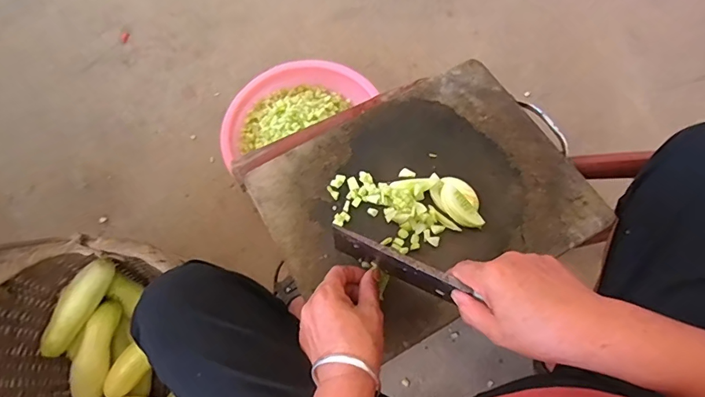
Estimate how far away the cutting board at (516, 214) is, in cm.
52.7
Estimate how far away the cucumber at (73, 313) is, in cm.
70.7
